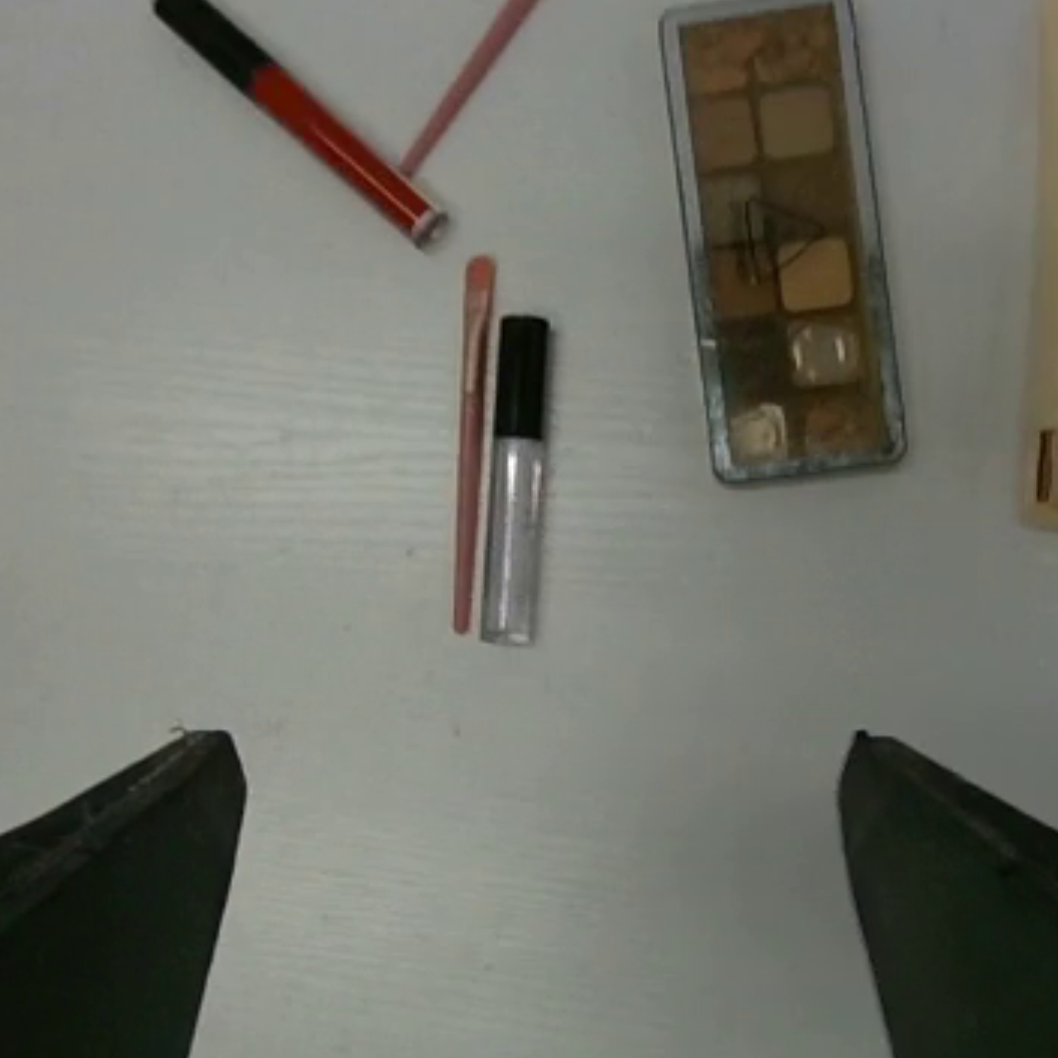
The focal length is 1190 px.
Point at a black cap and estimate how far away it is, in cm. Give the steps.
Location: (521, 335)
Opposite edges: (518, 435), (526, 315)
Size in the image = √((526 - 518)² + (435 - 315)²) = 120 px
Real size ≈ 3.2 cm
Distance from the camera = focal length × real size / size in the image = 1190 × 3.2 / 120 = 31.7 cm
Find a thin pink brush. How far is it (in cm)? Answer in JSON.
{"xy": [521, 4], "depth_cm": 32.7}
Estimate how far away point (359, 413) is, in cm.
33.6
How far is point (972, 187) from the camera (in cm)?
31.7
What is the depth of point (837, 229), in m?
0.315
